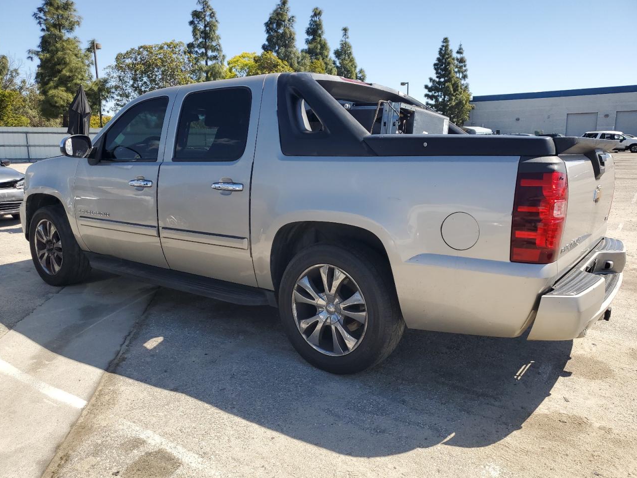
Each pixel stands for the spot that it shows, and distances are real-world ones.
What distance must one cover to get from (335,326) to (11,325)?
289 cm

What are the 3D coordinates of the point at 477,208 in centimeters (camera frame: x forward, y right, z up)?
(258, 80, 16)

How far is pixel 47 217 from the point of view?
5.07 meters

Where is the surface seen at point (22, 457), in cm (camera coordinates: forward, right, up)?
(248, -144, -107)

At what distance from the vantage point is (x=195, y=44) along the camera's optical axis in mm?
53674

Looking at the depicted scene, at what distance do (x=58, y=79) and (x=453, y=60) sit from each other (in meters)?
41.5

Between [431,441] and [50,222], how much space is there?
422 centimetres

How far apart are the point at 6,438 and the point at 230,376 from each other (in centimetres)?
124

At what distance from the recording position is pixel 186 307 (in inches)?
184

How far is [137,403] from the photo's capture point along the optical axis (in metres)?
2.97

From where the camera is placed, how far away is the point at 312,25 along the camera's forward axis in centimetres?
6579

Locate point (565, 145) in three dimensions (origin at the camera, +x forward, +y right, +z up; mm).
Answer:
(2530, 1230, 465)

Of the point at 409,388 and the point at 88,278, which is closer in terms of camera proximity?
the point at 409,388

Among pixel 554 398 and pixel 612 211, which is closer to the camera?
pixel 554 398

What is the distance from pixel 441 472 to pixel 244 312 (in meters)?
2.56

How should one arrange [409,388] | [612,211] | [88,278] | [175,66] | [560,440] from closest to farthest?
[560,440]
[409,388]
[88,278]
[612,211]
[175,66]

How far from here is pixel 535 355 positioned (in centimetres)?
359

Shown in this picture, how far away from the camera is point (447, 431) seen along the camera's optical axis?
8.80 feet

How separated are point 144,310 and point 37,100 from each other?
48.9 meters

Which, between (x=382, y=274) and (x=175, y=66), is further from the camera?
(x=175, y=66)

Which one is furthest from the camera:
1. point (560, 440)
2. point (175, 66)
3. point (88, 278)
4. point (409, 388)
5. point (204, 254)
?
point (175, 66)

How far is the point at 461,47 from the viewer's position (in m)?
60.3

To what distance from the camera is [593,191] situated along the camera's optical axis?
3040mm
